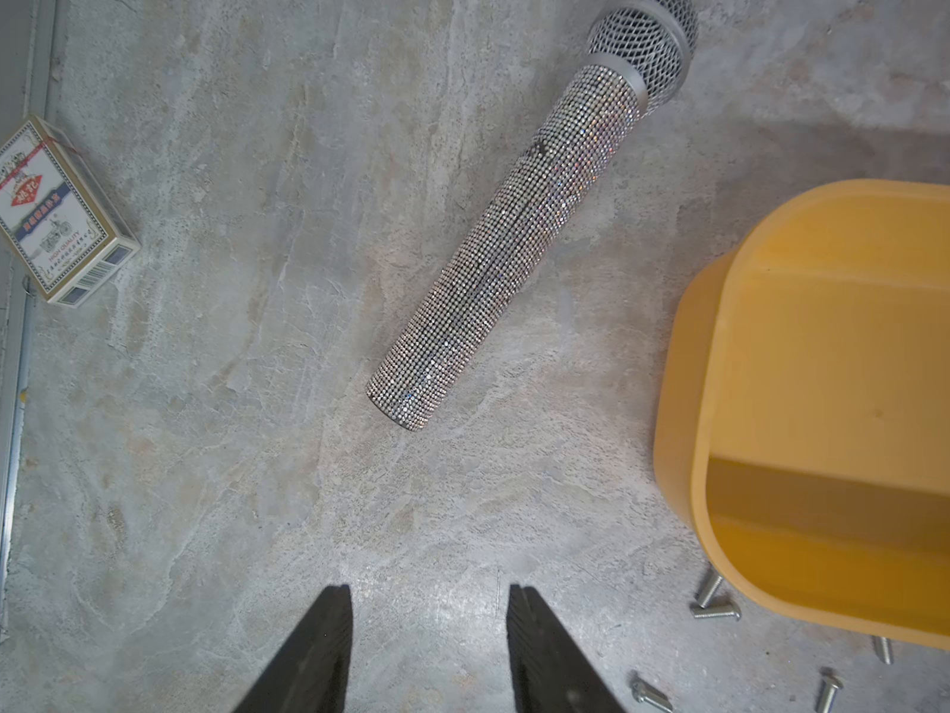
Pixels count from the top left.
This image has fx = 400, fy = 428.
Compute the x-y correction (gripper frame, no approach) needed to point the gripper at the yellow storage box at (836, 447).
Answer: right 214 mm, down 40 mm
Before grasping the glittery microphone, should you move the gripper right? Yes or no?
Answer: yes
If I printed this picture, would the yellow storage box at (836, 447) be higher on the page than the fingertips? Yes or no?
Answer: yes
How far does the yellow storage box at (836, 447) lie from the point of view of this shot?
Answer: 211 mm
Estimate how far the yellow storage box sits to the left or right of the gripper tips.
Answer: right 214 mm
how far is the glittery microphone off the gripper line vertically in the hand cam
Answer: up 131 mm
